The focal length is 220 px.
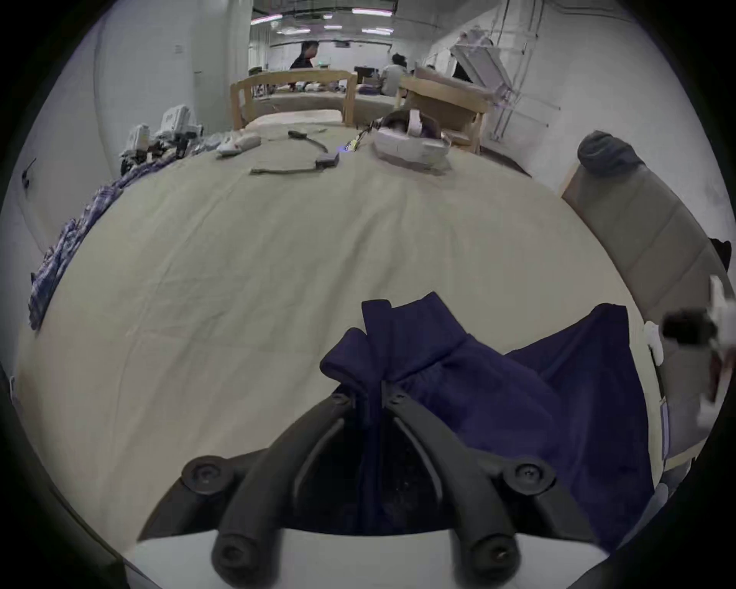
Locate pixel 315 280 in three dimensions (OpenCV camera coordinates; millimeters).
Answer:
(-51, -14, 205)

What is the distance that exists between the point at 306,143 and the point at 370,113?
4.040 feet

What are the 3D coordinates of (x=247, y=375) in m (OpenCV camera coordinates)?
(-0.094, 0.063, 0.146)

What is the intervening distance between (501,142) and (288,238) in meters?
3.805

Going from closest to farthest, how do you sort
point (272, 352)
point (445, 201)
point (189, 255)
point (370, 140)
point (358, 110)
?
1. point (272, 352)
2. point (189, 255)
3. point (445, 201)
4. point (370, 140)
5. point (358, 110)

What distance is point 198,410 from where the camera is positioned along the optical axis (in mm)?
121

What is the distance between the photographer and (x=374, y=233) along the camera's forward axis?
258 millimetres

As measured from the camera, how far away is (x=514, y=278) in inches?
9.92

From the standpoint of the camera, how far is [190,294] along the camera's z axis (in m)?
0.176

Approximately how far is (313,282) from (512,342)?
0.214 meters

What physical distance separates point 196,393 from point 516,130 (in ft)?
13.172

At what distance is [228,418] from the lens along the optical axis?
0.124 metres

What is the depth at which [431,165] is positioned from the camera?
42.2 centimetres

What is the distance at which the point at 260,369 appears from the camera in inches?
5.93

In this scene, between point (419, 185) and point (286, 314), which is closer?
point (286, 314)

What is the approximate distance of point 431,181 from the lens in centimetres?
38.0

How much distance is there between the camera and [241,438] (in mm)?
118

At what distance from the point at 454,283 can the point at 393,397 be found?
0.171m

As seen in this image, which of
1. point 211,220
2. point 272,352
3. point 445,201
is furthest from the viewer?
point 445,201

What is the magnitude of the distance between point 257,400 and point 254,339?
0.166 feet

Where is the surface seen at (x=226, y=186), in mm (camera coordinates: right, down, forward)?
(-247, -190, 298)

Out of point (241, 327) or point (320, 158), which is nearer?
point (241, 327)

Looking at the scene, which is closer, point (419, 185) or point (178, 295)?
point (178, 295)
